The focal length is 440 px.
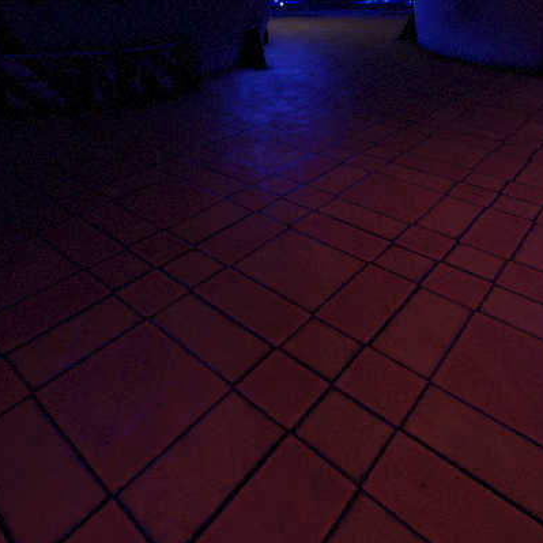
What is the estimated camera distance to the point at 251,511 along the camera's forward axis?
230cm

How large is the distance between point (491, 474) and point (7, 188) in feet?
17.0

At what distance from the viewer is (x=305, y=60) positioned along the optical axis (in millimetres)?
10870

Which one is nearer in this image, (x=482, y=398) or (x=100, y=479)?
(x=100, y=479)

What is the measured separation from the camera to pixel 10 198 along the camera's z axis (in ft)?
15.1

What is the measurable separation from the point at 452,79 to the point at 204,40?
5.47 metres

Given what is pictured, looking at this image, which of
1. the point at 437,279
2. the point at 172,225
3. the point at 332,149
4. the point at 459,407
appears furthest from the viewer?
the point at 332,149

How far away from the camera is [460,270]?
156 inches

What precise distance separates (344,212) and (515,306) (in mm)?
1752

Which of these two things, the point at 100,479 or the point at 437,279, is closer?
the point at 100,479

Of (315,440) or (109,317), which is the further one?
(109,317)

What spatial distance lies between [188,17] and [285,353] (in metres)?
7.67

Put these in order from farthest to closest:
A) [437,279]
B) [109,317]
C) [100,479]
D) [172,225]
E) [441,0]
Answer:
[441,0] → [172,225] → [437,279] → [109,317] → [100,479]

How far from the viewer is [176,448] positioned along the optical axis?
2.51 m

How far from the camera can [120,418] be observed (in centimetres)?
262

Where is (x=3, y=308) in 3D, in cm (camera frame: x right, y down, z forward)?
(-208, 28, 325)

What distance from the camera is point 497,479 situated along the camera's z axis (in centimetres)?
253

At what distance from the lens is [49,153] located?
5622 mm

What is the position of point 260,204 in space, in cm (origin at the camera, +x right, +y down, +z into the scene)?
(-14, -75, 471)

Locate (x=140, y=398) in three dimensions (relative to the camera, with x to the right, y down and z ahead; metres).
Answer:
(-0.82, 0.76, 2.74)

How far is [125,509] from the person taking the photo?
2.25 meters

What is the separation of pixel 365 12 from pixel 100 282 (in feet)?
74.0

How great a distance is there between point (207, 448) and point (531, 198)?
4521 mm
